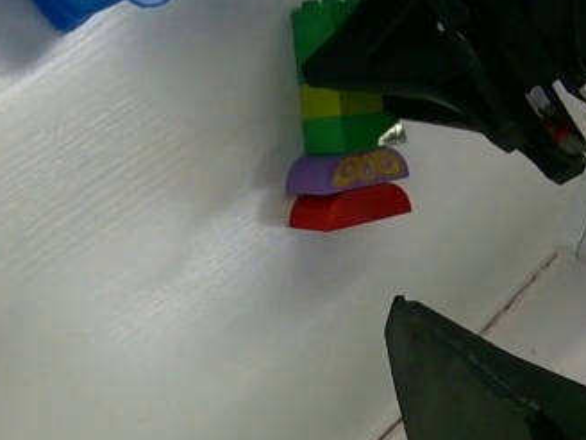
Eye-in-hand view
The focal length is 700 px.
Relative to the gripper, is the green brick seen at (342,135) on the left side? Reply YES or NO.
NO
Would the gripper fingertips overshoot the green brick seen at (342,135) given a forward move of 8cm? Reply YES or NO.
NO
